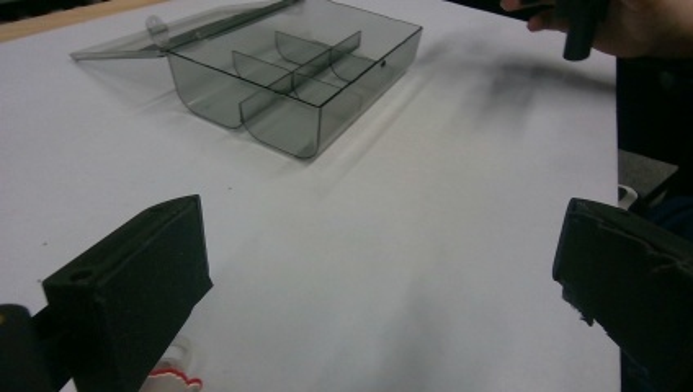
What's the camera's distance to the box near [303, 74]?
28.5 cm.
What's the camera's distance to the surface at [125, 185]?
20.6 cm.
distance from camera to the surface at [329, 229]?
19.8 cm.
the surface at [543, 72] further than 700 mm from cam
No.
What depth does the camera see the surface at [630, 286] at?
6.7 cm.
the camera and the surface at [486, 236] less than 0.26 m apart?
Yes.
